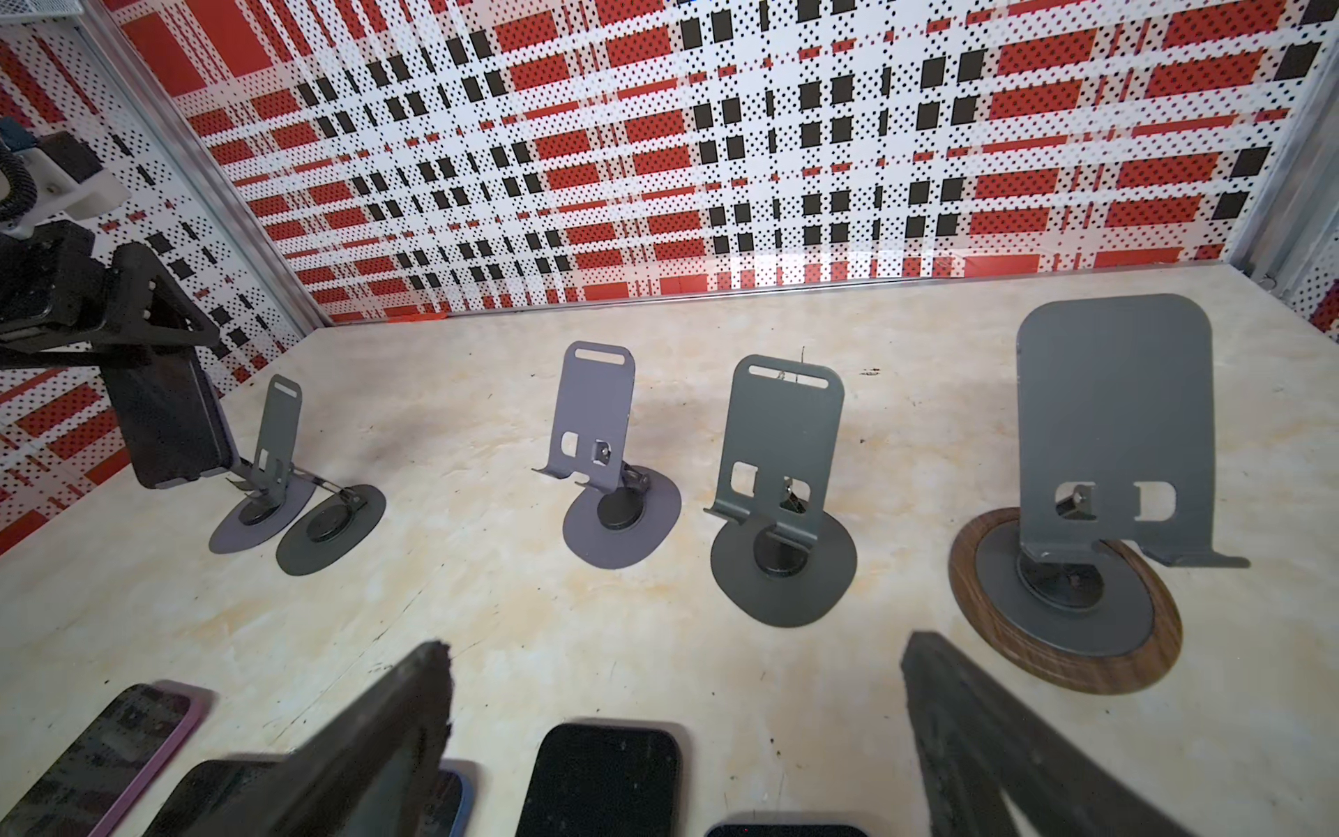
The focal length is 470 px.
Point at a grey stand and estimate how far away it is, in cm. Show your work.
Pixel: (1113, 358)
Edge pixels: (1069, 301), (1126, 653)
Apparent size = sqrt((1126 - 1069)^2 + (653 - 301)^2) = 357 px
Real size: about 15.1 cm
Distance = focal length * real size / apparent size = 470 * 15.1 / 357 = 19.9 cm
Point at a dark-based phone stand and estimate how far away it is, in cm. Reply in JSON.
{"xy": [621, 518], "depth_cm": 32.9}
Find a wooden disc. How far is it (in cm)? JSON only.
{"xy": [1099, 675], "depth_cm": 20.6}
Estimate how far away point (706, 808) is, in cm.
20.6
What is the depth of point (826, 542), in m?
0.29
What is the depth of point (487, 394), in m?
0.50
